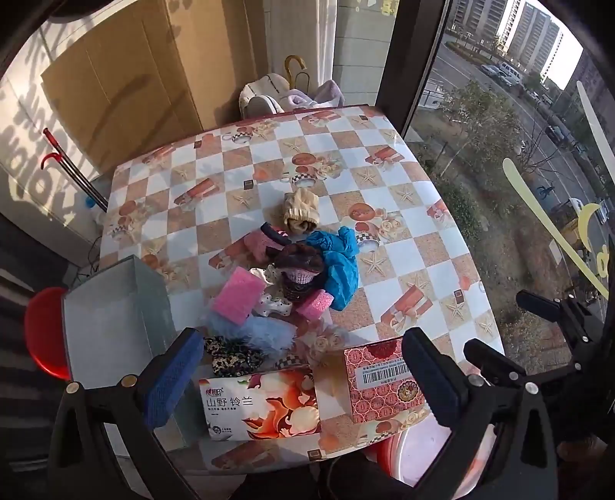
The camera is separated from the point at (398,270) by 0.244 m.
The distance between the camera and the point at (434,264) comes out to 0.256 m.
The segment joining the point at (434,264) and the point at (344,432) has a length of 0.217 m.
